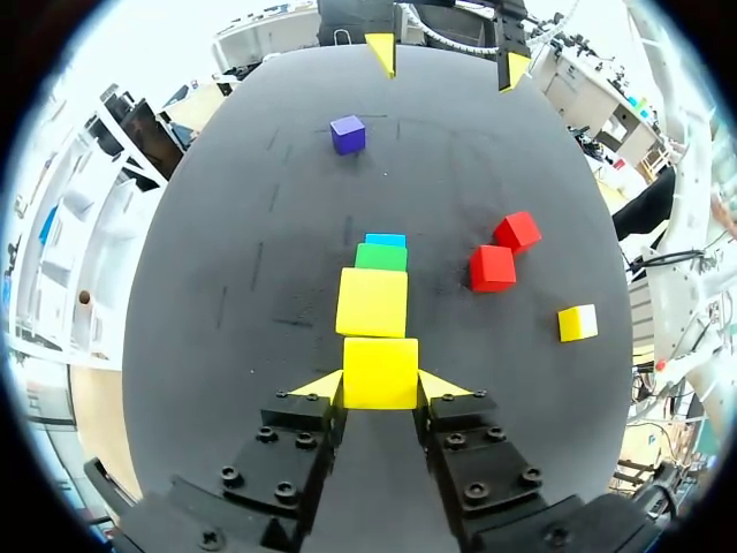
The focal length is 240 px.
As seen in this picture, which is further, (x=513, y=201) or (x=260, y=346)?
(x=513, y=201)

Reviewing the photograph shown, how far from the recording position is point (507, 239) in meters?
0.199

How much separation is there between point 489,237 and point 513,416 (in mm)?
170

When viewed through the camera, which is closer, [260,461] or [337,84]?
[260,461]

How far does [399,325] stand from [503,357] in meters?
0.136

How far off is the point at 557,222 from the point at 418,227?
0.178m

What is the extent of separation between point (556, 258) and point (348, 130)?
26.2 cm

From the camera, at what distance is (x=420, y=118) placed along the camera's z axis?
0.884ft

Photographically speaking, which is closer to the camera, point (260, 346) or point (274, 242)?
point (260, 346)

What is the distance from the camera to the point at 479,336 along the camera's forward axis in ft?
0.621

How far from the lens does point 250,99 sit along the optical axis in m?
0.298

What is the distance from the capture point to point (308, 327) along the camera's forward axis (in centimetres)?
19.0

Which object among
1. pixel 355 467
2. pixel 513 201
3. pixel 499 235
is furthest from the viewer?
pixel 513 201

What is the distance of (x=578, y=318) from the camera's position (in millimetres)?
163

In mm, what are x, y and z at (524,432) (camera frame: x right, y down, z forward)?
(134, 139, 162)

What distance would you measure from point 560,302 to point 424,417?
20.8cm

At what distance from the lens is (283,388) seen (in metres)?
0.174

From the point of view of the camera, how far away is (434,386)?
8.7 cm

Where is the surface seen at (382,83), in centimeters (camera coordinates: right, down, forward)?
(0.6, -32.5, 30.0)

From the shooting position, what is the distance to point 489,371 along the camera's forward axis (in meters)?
0.181

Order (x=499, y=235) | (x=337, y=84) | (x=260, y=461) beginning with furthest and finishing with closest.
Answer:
(x=337, y=84)
(x=499, y=235)
(x=260, y=461)

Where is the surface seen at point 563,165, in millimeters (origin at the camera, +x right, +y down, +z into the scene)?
(281, -178, 258)

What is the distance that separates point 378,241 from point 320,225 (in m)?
0.070
